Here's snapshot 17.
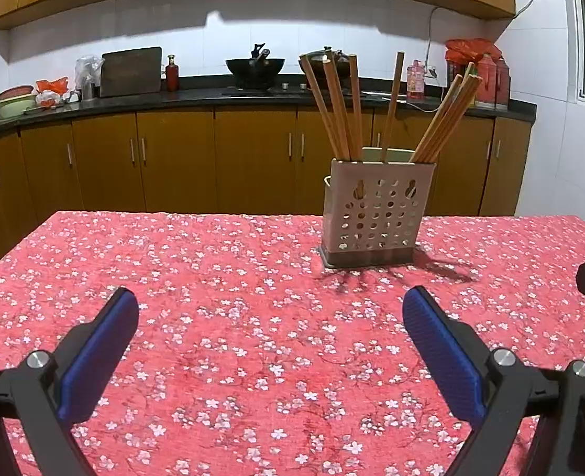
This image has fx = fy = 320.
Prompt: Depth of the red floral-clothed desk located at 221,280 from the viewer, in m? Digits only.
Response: 0.38

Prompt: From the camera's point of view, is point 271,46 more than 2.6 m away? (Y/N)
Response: N

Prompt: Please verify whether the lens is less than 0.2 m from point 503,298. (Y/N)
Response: N

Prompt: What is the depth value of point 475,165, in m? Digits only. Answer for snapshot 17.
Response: 1.62

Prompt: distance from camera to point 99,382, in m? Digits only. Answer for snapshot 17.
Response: 0.07

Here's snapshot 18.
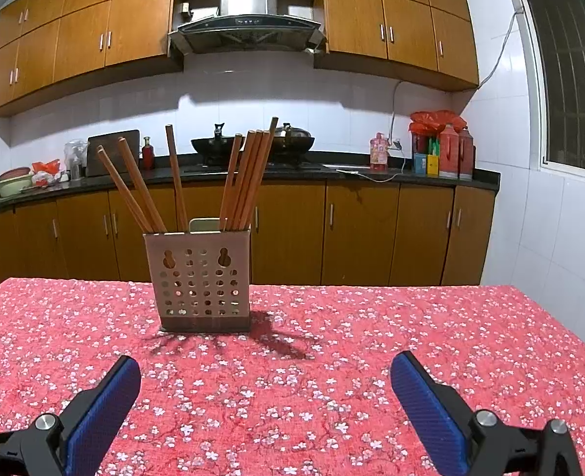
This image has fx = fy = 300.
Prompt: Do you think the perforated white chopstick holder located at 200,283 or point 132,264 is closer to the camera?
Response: perforated white chopstick holder located at 200,283

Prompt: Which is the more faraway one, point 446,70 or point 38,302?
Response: point 446,70

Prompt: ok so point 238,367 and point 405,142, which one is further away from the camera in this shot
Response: point 405,142

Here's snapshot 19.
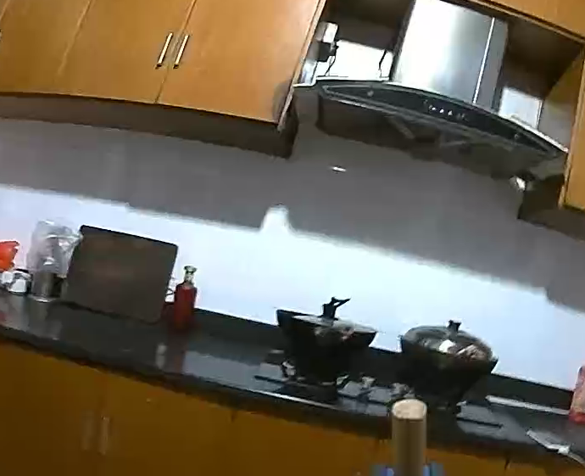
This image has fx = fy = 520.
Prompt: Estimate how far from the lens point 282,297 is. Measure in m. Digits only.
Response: 1.86

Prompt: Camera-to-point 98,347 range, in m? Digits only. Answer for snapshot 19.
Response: 1.37

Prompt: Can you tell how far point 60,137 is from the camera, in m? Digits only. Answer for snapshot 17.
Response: 1.26

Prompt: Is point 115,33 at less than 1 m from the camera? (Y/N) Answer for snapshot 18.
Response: N

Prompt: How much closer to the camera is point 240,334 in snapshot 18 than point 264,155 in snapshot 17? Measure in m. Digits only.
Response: 1.08

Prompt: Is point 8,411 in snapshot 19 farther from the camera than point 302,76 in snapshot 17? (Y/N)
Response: N

